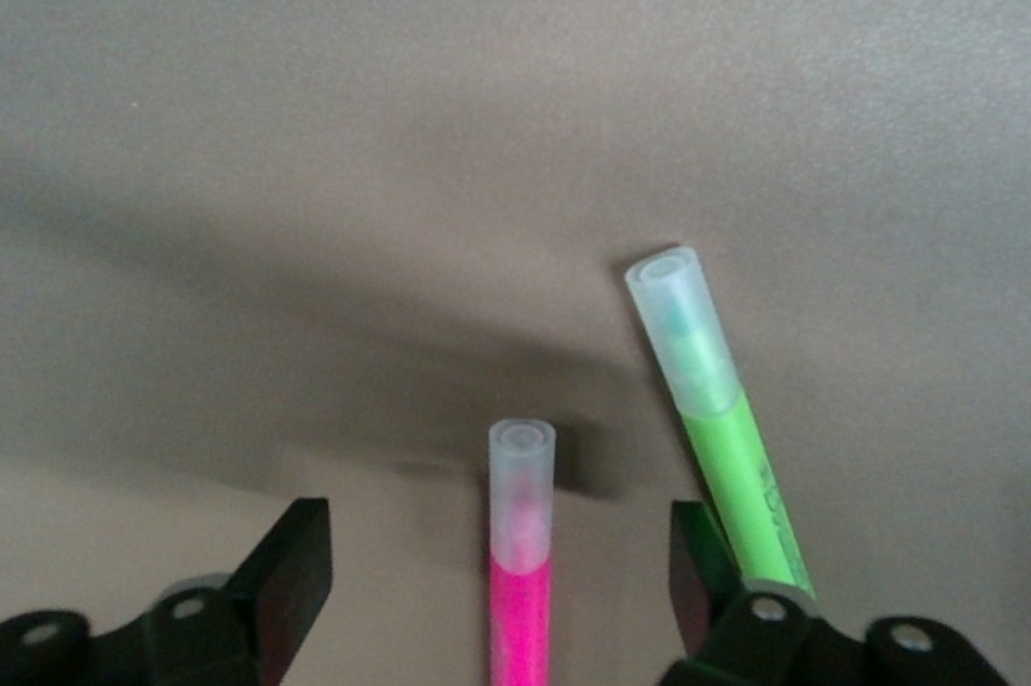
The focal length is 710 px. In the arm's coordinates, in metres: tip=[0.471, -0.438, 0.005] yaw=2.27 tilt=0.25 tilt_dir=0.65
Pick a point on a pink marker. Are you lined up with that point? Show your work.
Pink marker: at (523, 628)
Going straight down, the gripper lands at: (501, 541)
Gap right in the image ≈ 0.004 m
Gap up in the image ≈ -0.028 m
Image right, in the arm's axes = (cos(yaw), sin(yaw)) = (cos(2.27), sin(2.27)) = (-0.644, 0.765)
Image up, in the arm's axes = (-sin(yaw), cos(yaw)) = (-0.765, -0.644)
Move = gap right × image right + gap up × image up = 0.004 × (-0.644, 0.765) + (-0.028) × (-0.765, -0.644) = (0.019, 0.021) m
New position = tip + move = (0.471, -0.438) + (0.019, 0.021) = (0.490, -0.417) m
Length of the move = √(0.019² + 0.021²) = 0.028 m
Lined up (within 0.02 m)? 0.028 ≥ 0.02, so no
